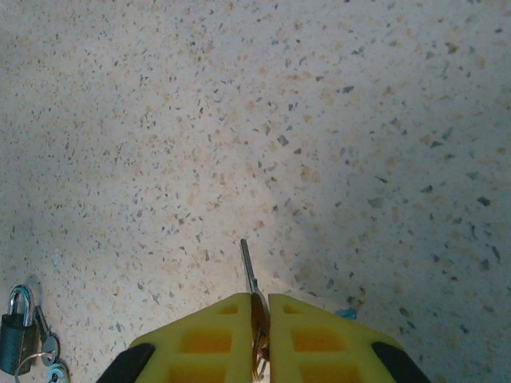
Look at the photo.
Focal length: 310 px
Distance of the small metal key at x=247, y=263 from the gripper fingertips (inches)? 1.0 in
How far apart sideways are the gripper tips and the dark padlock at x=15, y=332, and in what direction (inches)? 5.8 in left
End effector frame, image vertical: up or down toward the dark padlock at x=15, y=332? Down
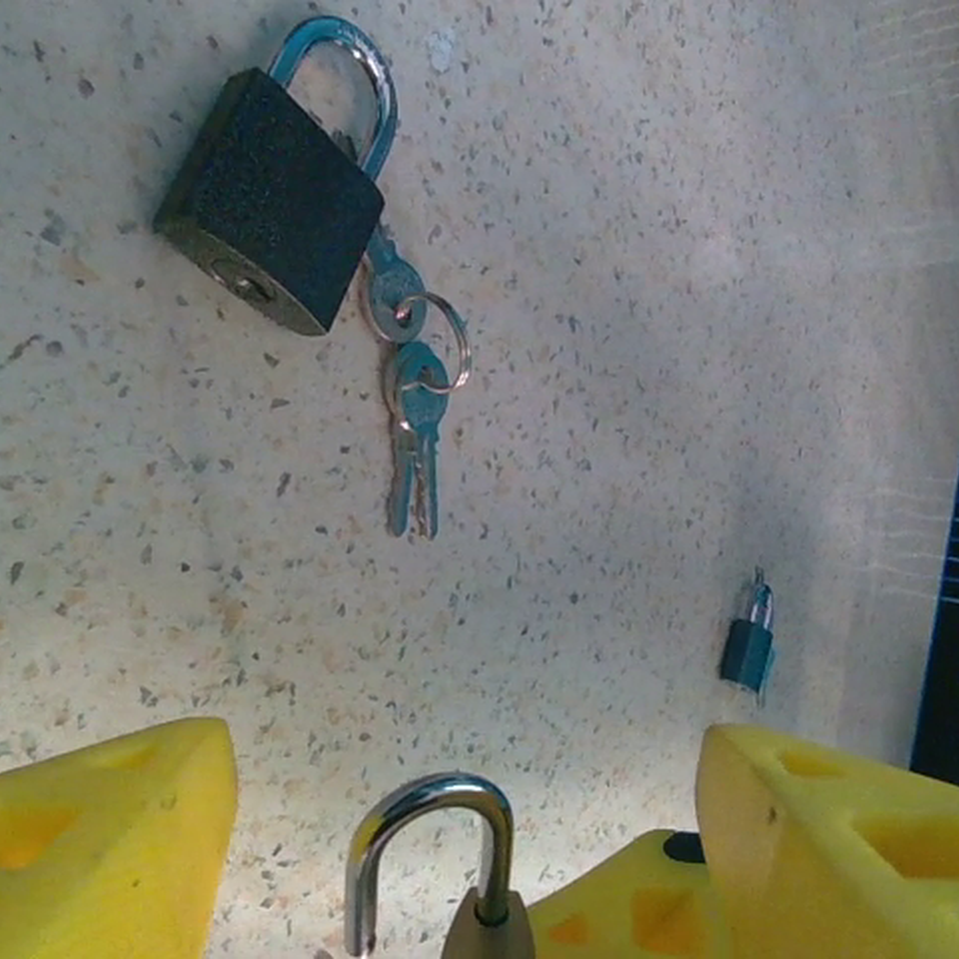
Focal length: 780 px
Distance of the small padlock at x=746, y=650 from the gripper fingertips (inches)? 9.2 in
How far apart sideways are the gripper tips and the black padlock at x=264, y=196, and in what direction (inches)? 1.2 in left
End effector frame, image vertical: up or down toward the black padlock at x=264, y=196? Up
